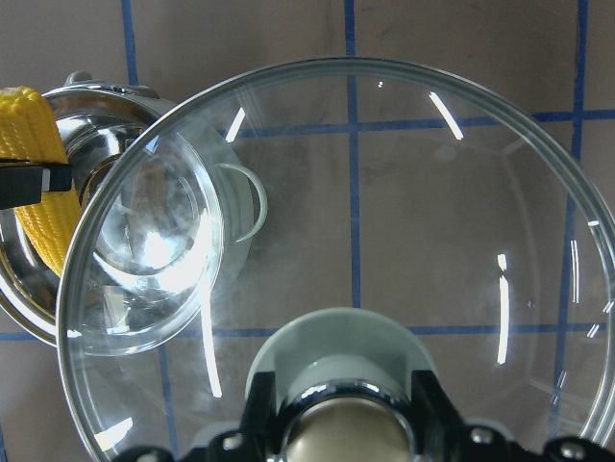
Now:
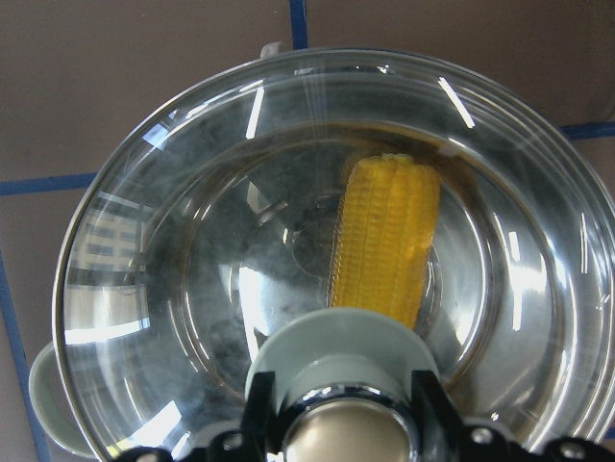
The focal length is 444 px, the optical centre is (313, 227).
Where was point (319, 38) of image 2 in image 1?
[142, 66]
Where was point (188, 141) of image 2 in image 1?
hidden
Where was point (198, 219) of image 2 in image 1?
hidden
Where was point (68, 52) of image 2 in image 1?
out of view
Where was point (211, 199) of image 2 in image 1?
hidden
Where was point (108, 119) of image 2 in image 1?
hidden
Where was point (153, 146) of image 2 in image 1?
hidden
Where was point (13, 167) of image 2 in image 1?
out of view
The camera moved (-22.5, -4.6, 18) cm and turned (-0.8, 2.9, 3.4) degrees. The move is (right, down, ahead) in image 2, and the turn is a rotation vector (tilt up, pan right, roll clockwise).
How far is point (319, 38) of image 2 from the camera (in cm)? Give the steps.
Same point in image 1: (142, 66)
Lens distortion: small
Without the rotation = (142, 66) rotated by (0.8, -2.9, -3.4) degrees = (105, 67)
Shift in x = 105 − 319 = -214 px
Pixels from centre = 105 − 313 = -208 px
Depth = (focal length × move right − pixels from centre × move ahead) / shift = (444 × (-22.5) − (-208) × 18) / (-214) = (-9990 − (-3744)) / (-214) = -6246 / (-214) = 29.2 cm
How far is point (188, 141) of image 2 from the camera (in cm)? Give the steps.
Same point in image 1: hidden, so can't triangulate
Estimated depth ≈ 20.2 cm
